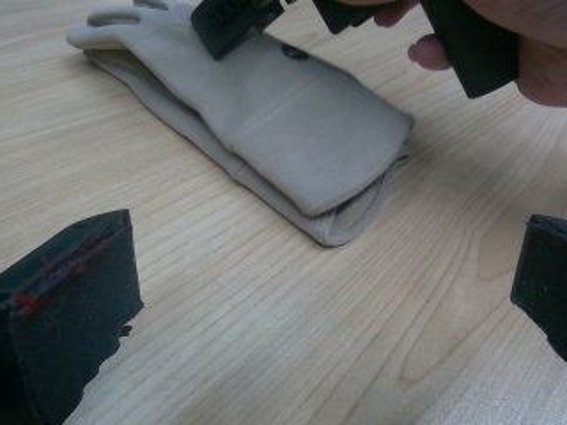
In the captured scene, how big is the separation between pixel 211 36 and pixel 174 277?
12.3 cm

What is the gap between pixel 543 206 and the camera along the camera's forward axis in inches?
7.42

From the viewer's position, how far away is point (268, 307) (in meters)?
0.14

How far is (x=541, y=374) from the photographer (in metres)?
0.13

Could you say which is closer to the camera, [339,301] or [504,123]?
[339,301]

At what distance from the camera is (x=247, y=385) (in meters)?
0.12

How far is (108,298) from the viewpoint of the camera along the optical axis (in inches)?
2.95

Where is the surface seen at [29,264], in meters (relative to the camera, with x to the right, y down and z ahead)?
(-0.042, 0.009, 0.063)

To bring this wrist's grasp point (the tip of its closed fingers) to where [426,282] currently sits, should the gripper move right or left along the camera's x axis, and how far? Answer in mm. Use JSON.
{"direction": "right", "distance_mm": 45}

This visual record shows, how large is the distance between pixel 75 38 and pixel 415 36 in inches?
10.93

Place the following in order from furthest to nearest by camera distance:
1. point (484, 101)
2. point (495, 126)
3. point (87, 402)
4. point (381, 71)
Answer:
1. point (381, 71)
2. point (484, 101)
3. point (495, 126)
4. point (87, 402)

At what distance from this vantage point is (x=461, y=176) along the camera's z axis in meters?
0.20

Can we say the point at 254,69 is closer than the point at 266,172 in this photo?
No

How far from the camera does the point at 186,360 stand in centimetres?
12.2

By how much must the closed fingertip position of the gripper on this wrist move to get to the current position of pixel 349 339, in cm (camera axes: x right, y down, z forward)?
(1.1, 3.7, 1.9)

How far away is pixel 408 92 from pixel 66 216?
0.740ft

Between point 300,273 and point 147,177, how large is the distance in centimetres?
9.1

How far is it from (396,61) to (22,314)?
0.31m

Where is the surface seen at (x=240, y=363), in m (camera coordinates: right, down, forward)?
(-0.014, 0.049, 0.123)

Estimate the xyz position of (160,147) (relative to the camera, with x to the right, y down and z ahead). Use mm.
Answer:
(-66, -34, 205)

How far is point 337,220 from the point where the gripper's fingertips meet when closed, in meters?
0.06

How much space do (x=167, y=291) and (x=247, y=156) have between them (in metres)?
0.07

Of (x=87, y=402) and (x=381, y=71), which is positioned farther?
(x=381, y=71)

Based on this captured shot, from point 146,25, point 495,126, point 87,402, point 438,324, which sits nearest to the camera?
point 87,402

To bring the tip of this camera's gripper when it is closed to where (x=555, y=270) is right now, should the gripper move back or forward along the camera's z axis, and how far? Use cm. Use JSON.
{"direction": "back", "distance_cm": 3.6}

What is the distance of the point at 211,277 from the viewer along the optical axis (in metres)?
0.15

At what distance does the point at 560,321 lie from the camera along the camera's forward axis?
0.08 meters
